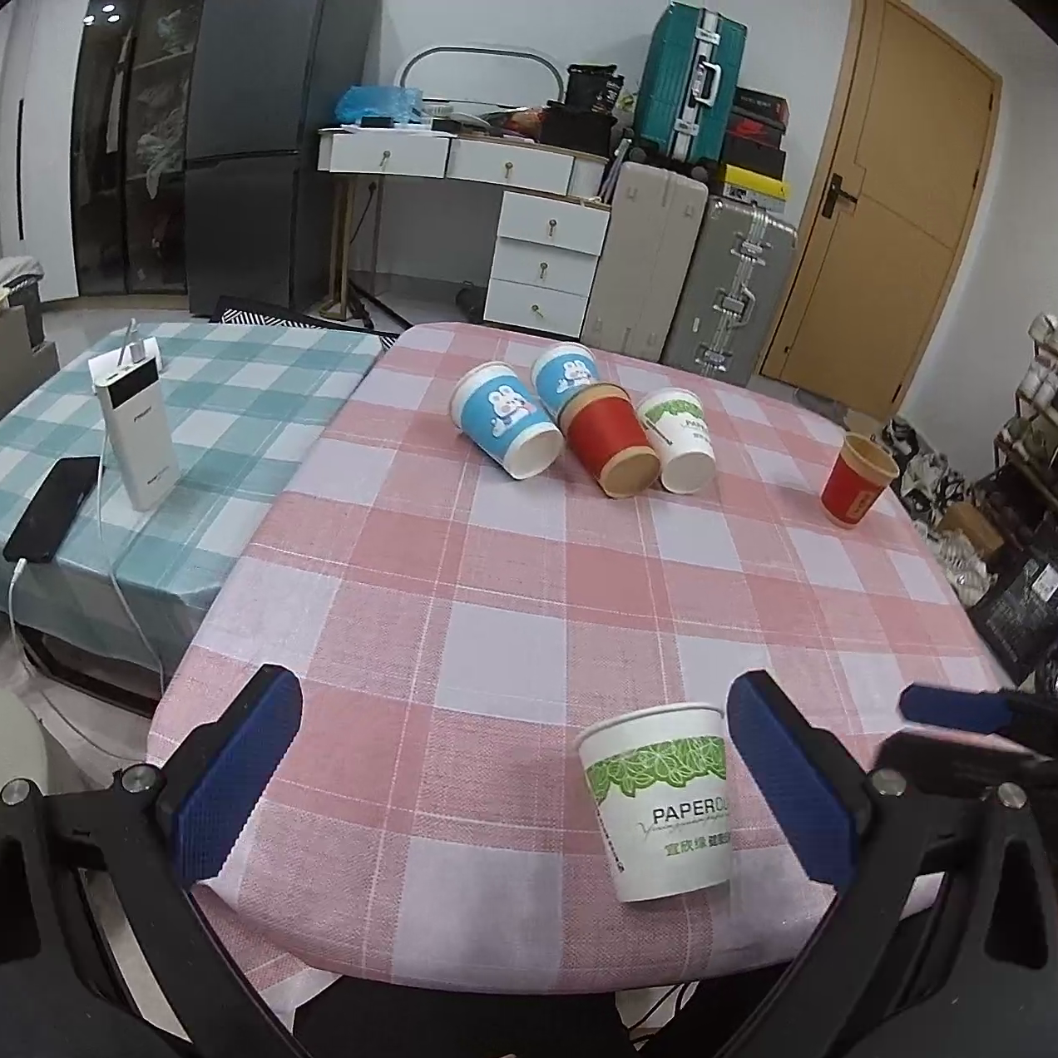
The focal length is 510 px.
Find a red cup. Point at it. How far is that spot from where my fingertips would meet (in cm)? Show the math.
Where the fingertips would meet: pixel (513, 656), depth ≈ 13.1 cm
Red cup: pixel (609, 439), depth ≈ 42.2 cm
Ahead = object depth - fingertip depth = 42.2 - 13.1 = 29.1 cm
Right of the fingertips ≈ 8.0 cm
Down from the fingertips ≈ -10.5 cm
Distance = sqrt(ahead^2 + right^2 + down^2) = sqrt(29.1^2 + 8.0^2 + (-10.5)^2) = 32.0 cm
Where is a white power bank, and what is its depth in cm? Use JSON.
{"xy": [135, 429], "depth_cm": 39.7}
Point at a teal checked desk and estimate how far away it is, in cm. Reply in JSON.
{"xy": [226, 400], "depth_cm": 62.2}
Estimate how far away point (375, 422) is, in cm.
46.8
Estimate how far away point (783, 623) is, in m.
0.363
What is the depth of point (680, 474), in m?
0.450
